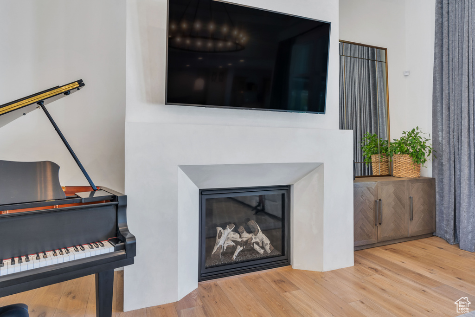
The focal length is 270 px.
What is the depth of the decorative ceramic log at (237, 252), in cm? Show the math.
Edge pixels: (242, 246), (232, 259)
Actual size: about 14.6 cm
Apparent size = sqrt((242 - 232)^2 + (259 - 246)^2) = 16 px
Depth = focal length * actual size / apparent size = 270 * 14.6 / 16 = 246.4 cm
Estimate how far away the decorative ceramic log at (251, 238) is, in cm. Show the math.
Edge pixels: (237, 229), (262, 245)
Actual size: about 26.0 cm
Apparent size = sqrt((262 - 237)^2 + (245 - 229)^2) = 30 px
Depth = focal length * actual size / apparent size = 270 * 26.0 / 30 = 234.0 cm
